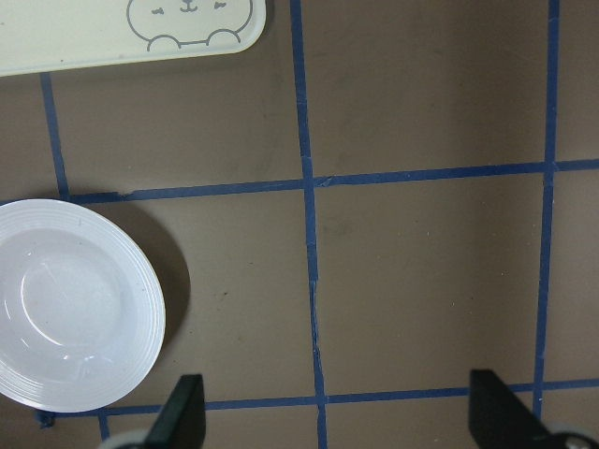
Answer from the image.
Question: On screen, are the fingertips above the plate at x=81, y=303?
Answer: No.

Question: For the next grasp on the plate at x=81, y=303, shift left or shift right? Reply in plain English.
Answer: To center on the plate at x=81, y=303, the arm must translate left.

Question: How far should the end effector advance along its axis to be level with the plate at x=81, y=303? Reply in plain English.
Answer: The forward offset of the plate at x=81, y=303 from the gripper's fingertips along the gripper's pointing direction is 0.292 m.

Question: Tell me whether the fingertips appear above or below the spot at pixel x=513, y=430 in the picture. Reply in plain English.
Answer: The fingertips appear above the spot at pixel x=513, y=430 in the picture.

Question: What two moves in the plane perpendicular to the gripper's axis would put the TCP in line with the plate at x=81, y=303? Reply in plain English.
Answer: The sideways and vertical offset from the gripper's axis to the plate at x=81, y=303 is 0.244 m left and 0.058 m down.

